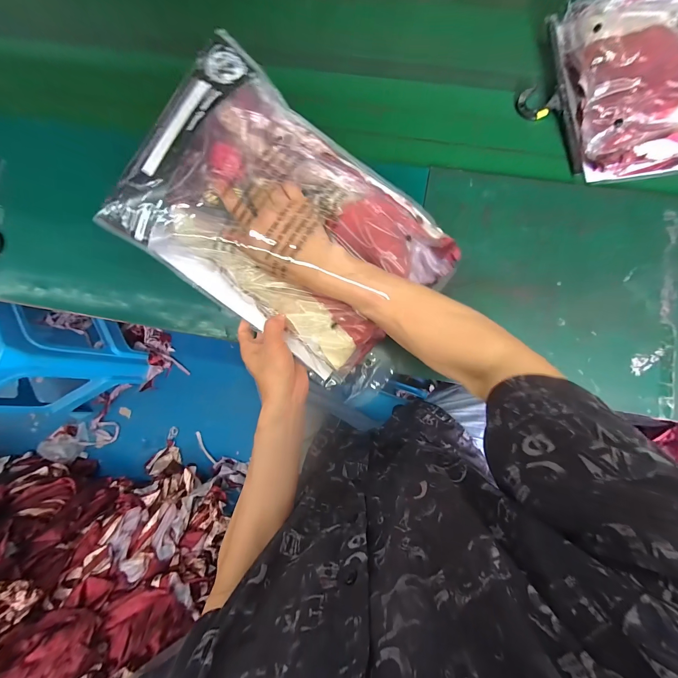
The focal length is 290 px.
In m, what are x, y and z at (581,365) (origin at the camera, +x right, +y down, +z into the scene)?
(0.363, 0.039, 0.428)

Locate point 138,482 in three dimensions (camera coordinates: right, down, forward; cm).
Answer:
(-77.6, 55.6, 110.8)

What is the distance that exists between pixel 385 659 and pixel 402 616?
0.020 metres

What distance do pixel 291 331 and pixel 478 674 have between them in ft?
1.114

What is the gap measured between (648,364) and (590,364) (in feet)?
0.268

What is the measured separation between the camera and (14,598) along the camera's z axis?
26.97 inches

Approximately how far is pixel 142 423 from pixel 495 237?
137.5cm

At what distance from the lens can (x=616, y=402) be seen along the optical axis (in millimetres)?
415

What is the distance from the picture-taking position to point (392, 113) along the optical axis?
0.510 metres

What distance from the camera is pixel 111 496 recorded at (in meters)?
1.009

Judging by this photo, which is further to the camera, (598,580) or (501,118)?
(501,118)

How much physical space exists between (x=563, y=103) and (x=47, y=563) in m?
1.652

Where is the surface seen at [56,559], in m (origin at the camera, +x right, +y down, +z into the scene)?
(-0.836, 0.653, 0.847)

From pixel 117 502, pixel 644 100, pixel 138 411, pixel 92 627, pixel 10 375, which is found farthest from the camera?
pixel 138 411

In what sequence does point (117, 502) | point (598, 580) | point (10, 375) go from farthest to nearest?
1. point (117, 502)
2. point (10, 375)
3. point (598, 580)

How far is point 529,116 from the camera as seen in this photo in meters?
0.488

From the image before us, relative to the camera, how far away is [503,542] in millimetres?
196

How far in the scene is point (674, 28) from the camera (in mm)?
425

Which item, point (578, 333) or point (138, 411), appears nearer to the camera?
point (578, 333)

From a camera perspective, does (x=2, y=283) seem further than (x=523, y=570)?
Yes

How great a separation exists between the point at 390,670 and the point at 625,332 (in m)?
0.525

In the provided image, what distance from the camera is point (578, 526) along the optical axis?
0.165 meters

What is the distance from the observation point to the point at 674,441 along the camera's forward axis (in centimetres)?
69.3
